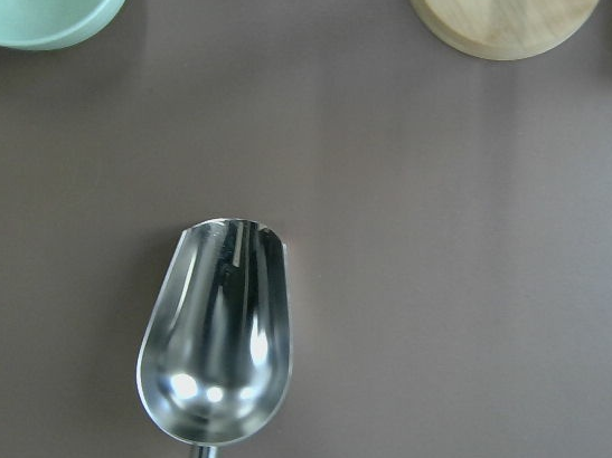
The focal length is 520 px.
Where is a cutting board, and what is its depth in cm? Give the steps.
Pixel: (490, 13)
Opposite edges: (419, 15), (590, 15)
Size in pixels = 590 - 419 = 171 px
Actual size ≈ 11.5 cm
Depth = focal length × actual size / size in pixels = 520 × 11.5 / 171 = 35.0 cm
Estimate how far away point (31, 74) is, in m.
0.349
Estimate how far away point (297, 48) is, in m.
0.355
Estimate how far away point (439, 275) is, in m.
0.363
